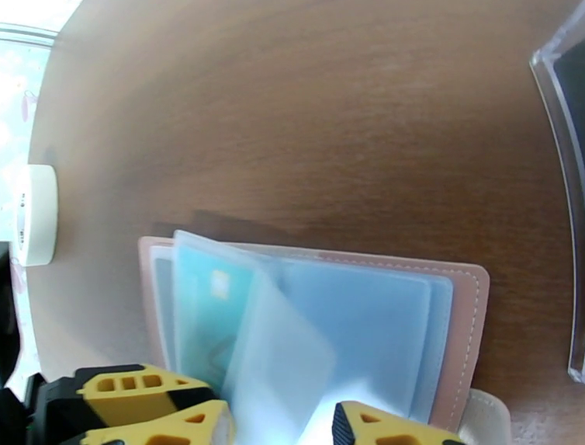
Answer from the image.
[INFO] closer: the surface at (x=211, y=387) or the surface at (x=438, y=240): surface at (x=438, y=240)
[INFO] the surface at (x=450, y=199) depth from viewpoint (meters): 0.093
[INFO] camera depth of the surface at (x=387, y=165) (meters): 0.103
[INFO] the surface at (x=104, y=308) depth (meters): 0.209
[INFO] Distance (the surface at (x=211, y=387), the surface at (x=104, y=308)) (meters): 0.126
[INFO] real distance the surface at (x=450, y=199) to the surface at (x=451, y=68) (meters): 0.045
[INFO] the surface at (x=149, y=95) depth (from camera) (meters): 0.175
[INFO] the surface at (x=451, y=68) depth estimate (meters): 0.090
